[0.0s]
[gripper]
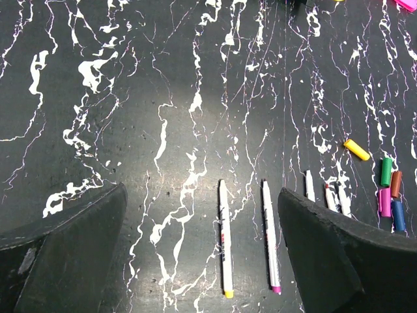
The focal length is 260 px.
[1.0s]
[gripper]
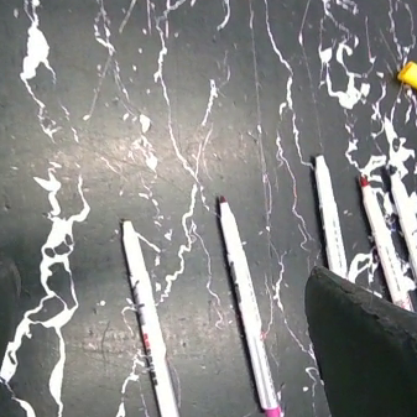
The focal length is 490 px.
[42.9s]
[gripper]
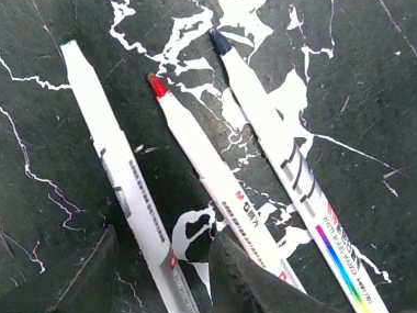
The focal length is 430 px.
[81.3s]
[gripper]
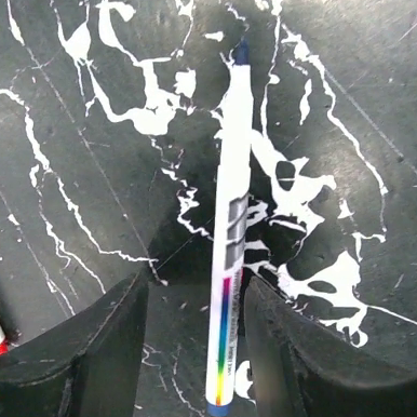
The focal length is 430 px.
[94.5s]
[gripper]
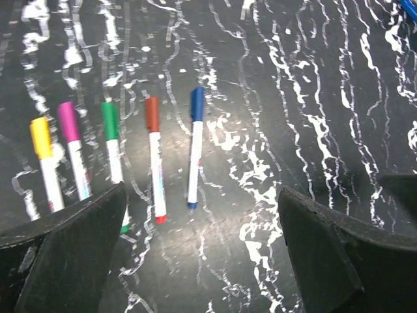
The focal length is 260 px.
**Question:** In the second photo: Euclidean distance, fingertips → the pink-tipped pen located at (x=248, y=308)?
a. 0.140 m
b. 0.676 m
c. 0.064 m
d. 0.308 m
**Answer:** a.

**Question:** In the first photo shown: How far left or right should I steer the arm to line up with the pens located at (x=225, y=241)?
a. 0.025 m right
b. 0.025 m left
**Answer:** a.

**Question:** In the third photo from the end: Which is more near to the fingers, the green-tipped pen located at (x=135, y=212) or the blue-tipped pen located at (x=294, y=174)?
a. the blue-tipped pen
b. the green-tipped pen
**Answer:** b.

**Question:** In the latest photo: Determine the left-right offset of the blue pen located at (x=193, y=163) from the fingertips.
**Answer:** 0.012 m left

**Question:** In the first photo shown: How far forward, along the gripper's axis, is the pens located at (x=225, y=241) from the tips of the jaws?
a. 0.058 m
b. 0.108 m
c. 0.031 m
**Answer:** c.

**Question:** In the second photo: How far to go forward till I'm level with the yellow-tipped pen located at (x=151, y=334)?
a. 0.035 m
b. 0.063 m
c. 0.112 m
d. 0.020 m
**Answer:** a.

